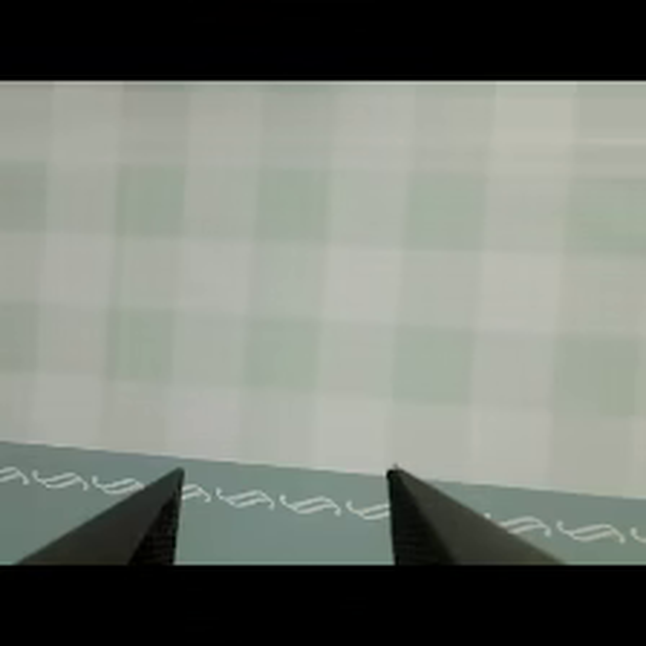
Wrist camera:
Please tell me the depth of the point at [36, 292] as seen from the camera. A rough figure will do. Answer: It's 36cm away.
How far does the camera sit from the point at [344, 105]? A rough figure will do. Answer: Maybe 34cm.
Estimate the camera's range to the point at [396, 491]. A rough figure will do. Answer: I'd say 18cm.
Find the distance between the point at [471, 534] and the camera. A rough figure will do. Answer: Around 15cm.
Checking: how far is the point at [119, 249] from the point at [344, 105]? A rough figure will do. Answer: ~14cm
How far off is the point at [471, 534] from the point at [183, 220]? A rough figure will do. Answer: Roughly 25cm.
